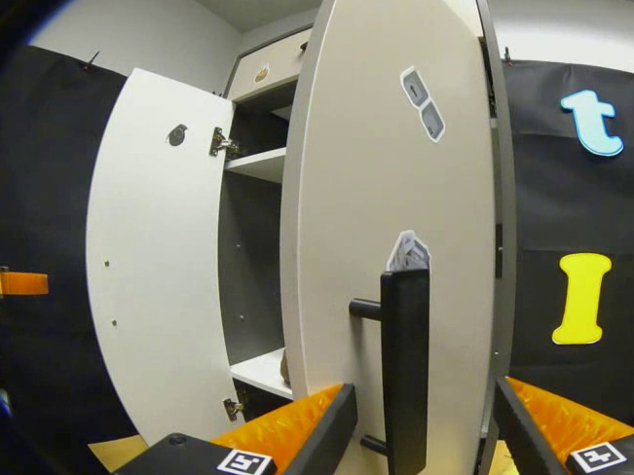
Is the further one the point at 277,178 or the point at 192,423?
the point at 277,178

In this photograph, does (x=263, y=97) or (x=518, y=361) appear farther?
(x=518, y=361)

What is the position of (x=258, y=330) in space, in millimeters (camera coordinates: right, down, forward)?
(-143, 231, 669)

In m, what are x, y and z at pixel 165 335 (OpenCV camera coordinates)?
(-0.284, 0.183, 0.478)

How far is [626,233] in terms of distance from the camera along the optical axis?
1.784ft

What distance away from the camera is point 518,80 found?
76.5 centimetres

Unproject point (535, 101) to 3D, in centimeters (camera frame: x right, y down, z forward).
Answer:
(65.5, -52.3, 72.5)

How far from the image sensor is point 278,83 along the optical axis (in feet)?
1.793

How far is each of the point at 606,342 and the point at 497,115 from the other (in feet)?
2.791

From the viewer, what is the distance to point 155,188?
48.7cm

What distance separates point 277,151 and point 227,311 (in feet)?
1.190

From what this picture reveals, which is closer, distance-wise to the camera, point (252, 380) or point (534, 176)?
point (252, 380)

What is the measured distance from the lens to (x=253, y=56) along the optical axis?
605 millimetres

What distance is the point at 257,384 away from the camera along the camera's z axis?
1.679ft

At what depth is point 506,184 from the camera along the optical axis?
29.3 centimetres

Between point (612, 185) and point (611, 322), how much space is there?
0.479 m

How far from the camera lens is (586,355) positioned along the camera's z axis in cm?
59.1

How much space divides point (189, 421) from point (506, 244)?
24.93 inches

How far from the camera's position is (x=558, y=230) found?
675mm

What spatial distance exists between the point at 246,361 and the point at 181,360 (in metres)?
0.168

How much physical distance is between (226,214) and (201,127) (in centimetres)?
20.9
